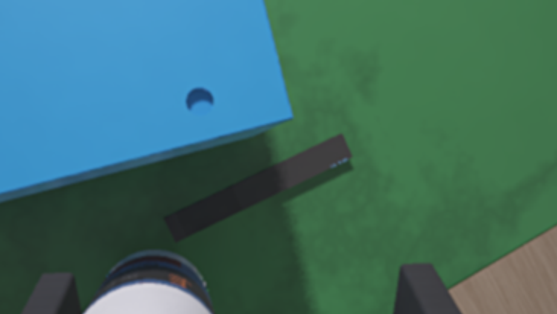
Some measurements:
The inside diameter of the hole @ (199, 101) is 8 mm.
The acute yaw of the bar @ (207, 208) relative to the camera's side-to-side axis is 25°.
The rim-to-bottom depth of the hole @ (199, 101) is 3 mm.
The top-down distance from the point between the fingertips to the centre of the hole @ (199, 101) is 47 mm.
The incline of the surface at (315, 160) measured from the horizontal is 0°.
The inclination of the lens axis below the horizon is 78°.
